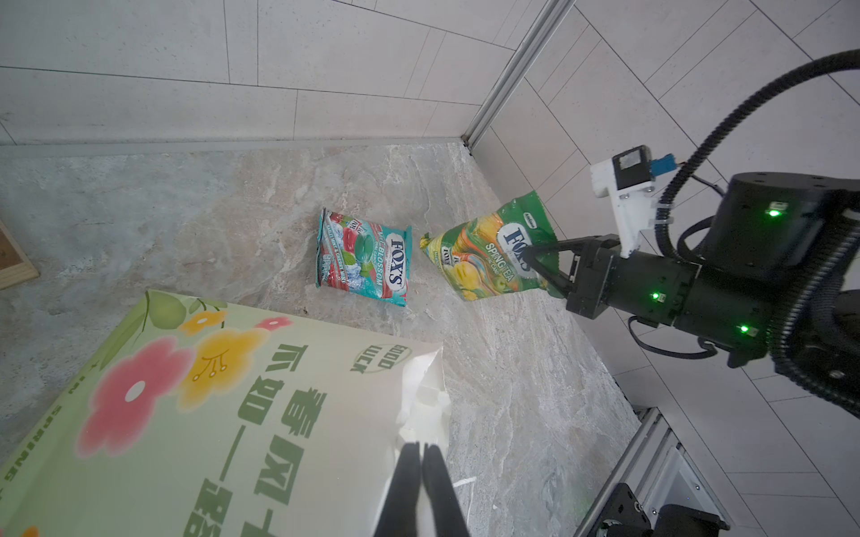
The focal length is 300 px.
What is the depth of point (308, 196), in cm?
48.6
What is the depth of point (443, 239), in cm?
46.3
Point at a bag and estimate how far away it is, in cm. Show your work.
Pixel: (363, 250)
Edge pixels: (318, 247), (409, 267)
Size in pixels = sqrt((409 - 318)^2 + (267 - 247)^2) = 93 px
Actual size: about 14.7 cm
Distance from the camera = focal length * actual size / size in pixels = 300 * 14.7 / 93 = 47.4 cm
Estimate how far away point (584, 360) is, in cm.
61.8
